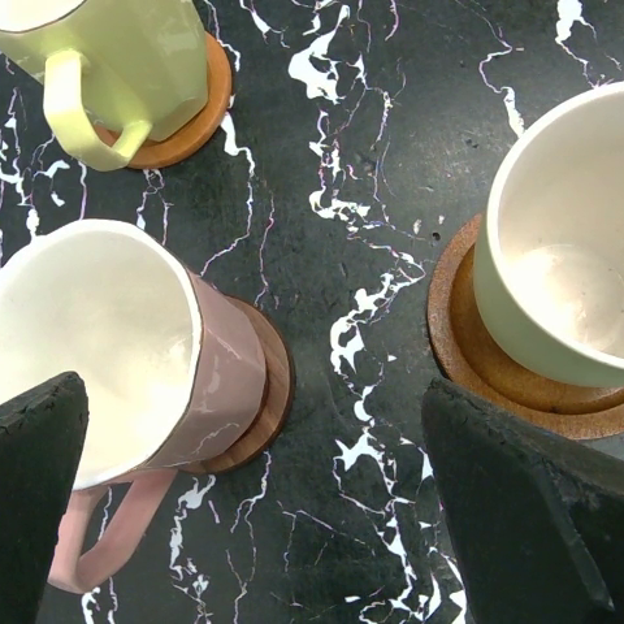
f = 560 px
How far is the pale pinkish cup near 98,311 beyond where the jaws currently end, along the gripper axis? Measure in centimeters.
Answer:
5.3 centimetres.
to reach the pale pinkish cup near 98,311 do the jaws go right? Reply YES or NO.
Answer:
NO.
